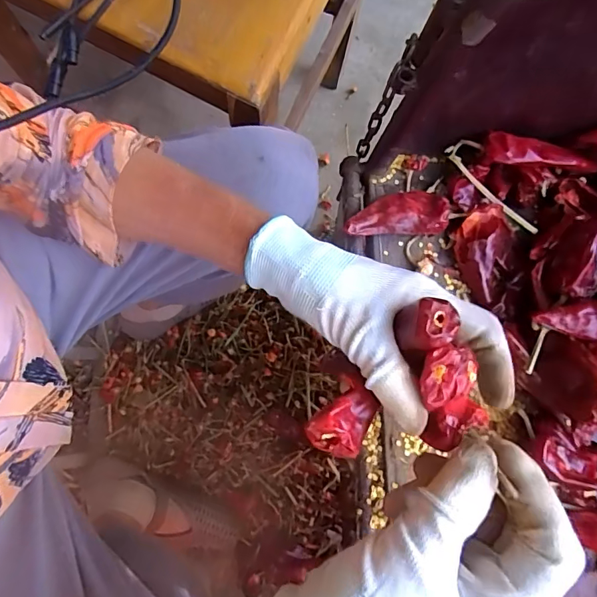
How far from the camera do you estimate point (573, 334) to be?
0.315 m

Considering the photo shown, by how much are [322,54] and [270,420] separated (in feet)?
1.737

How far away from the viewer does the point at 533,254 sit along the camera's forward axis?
1.116ft

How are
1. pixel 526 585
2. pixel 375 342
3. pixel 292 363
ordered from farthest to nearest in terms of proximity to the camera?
1. pixel 292 363
2. pixel 375 342
3. pixel 526 585

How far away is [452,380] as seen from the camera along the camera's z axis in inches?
9.14

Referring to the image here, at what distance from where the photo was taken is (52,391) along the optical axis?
0.371 meters

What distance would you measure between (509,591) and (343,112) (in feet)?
2.648

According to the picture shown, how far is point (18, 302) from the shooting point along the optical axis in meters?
0.343

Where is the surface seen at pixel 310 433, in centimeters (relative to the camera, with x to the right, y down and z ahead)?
(0.6, 7.0, 24.2)

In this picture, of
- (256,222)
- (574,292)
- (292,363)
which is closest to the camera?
(256,222)

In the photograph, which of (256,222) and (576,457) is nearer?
(256,222)

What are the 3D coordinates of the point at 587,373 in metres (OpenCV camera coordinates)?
(0.182, 0.046, 0.298)

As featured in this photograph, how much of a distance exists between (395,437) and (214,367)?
0.400 m

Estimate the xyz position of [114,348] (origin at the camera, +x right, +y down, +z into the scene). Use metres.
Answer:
(-0.293, 0.078, 0.706)

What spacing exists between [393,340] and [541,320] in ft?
0.435

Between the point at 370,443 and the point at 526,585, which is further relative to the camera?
the point at 370,443

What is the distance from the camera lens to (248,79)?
0.370m

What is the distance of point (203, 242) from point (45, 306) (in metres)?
0.198

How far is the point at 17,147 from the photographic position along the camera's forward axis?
0.944ft

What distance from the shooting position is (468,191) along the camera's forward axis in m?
0.360

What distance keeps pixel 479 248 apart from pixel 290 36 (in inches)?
9.91

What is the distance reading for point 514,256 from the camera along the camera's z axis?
36.3cm

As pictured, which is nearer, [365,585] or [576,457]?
[365,585]
